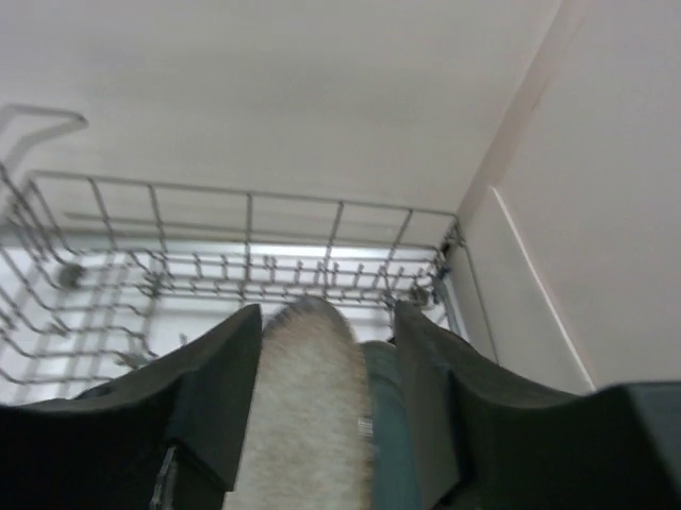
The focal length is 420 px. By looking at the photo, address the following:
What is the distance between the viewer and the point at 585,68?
0.441 metres

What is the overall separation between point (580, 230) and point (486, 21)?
253 millimetres

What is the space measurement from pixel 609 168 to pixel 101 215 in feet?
2.090

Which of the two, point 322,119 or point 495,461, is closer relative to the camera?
point 495,461

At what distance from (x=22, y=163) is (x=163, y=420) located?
59.9 centimetres

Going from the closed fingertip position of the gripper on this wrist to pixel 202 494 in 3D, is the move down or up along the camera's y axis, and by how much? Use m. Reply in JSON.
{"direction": "down", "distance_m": 0.032}

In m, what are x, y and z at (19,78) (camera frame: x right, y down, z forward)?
(-0.344, -0.192, 0.444)

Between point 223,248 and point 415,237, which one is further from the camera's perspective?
point 415,237

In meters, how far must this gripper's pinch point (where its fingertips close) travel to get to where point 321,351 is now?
0.173

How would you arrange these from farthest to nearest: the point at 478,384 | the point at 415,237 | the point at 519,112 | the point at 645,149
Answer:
the point at 415,237 → the point at 519,112 → the point at 645,149 → the point at 478,384

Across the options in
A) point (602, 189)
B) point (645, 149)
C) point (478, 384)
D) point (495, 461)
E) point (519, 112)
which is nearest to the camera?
point (495, 461)

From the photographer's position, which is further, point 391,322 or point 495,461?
point 391,322

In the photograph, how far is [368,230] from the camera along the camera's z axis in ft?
2.253

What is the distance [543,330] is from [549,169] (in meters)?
0.194

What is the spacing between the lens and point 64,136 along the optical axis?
50.0cm

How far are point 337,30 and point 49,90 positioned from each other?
323 millimetres

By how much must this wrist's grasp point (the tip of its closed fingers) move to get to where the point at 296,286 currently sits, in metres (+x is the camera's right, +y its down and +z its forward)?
(-0.061, 0.021, 0.456)

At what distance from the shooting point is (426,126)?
555 millimetres

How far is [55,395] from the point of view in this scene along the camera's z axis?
0.461 meters

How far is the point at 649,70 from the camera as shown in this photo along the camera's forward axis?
1.218 ft

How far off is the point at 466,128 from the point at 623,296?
28.8 centimetres

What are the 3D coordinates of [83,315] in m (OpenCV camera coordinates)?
(-0.325, 0.072, 0.523)

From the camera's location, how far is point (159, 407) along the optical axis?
7.0 centimetres

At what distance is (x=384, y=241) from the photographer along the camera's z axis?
0.706 meters

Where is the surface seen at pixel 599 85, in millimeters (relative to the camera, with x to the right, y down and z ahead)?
(262, -176, 424)

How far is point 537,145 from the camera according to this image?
0.518m

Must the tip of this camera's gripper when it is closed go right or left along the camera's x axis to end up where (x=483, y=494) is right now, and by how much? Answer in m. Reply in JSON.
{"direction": "right", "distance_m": 0.028}
